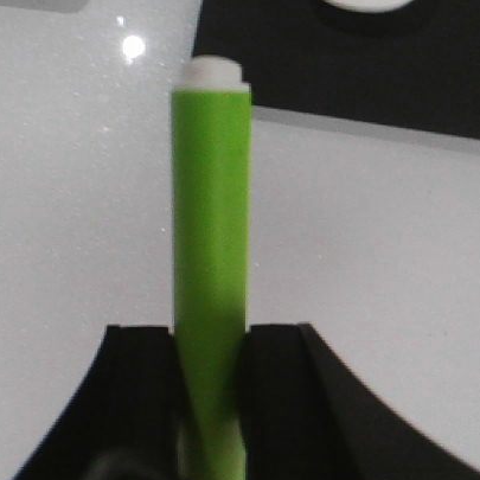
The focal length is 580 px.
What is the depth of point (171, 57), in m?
0.273
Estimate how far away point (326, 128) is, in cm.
25.9
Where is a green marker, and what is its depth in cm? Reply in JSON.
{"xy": [210, 98], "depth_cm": 9.6}
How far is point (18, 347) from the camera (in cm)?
25.3
